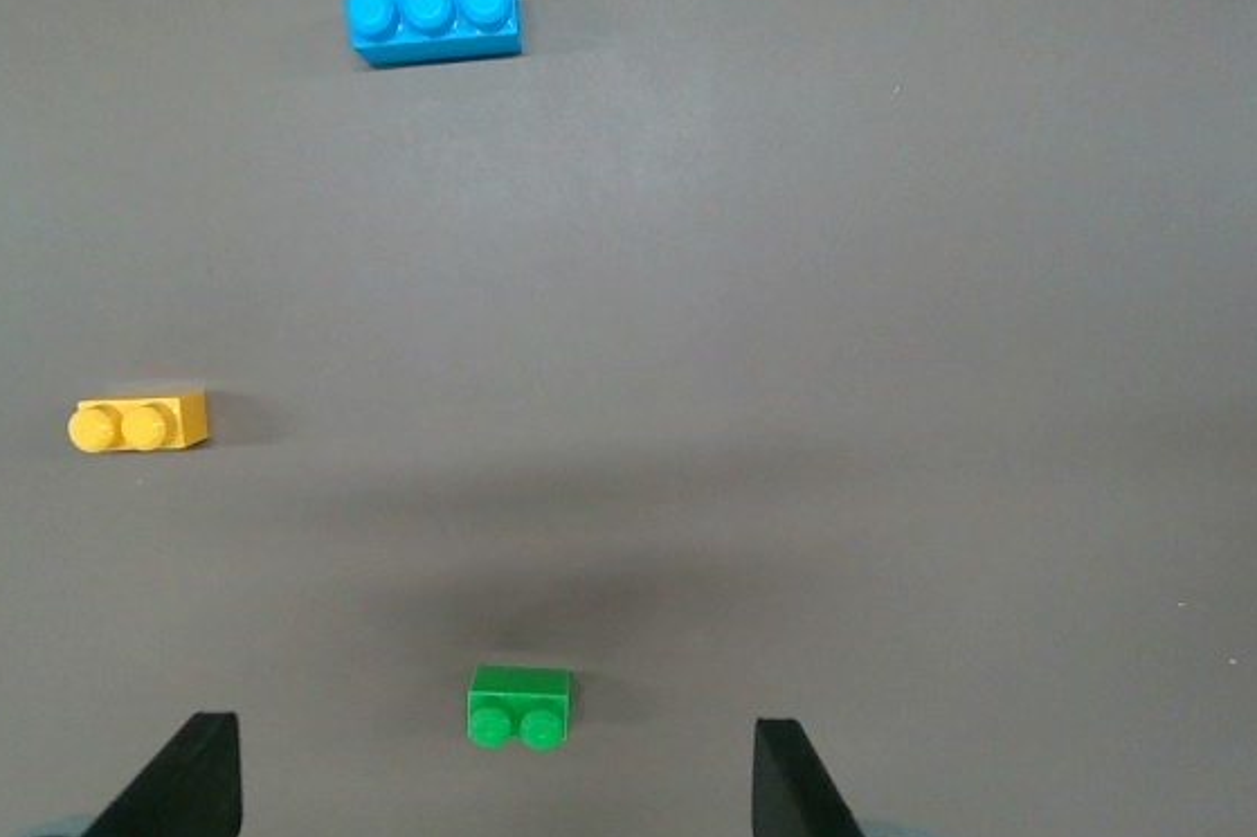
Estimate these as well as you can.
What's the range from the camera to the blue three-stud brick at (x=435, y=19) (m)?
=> 0.469
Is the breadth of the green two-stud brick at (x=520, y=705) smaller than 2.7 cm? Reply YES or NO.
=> NO
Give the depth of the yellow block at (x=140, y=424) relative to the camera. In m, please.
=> 0.506
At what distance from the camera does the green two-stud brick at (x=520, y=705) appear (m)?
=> 0.536
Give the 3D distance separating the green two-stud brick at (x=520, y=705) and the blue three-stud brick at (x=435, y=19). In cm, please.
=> 40.1
